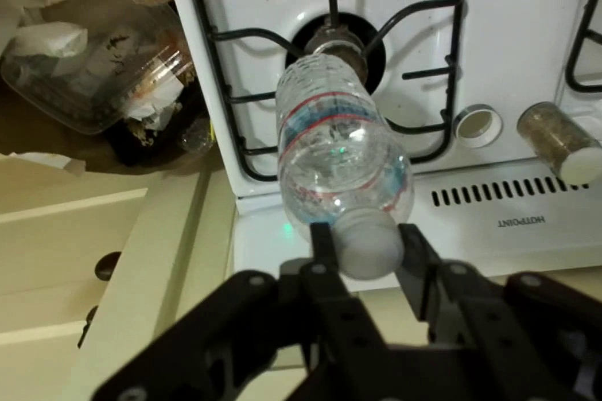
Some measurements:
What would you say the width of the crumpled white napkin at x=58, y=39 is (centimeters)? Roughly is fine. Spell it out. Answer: four centimetres
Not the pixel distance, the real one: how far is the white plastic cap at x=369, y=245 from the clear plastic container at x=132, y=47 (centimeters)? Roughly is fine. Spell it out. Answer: fifty-four centimetres
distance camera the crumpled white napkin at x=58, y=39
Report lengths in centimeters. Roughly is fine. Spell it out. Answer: fifty centimetres
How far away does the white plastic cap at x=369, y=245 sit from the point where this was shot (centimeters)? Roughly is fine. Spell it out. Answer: fifteen centimetres
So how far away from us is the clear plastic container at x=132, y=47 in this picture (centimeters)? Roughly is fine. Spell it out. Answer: fifty-eight centimetres
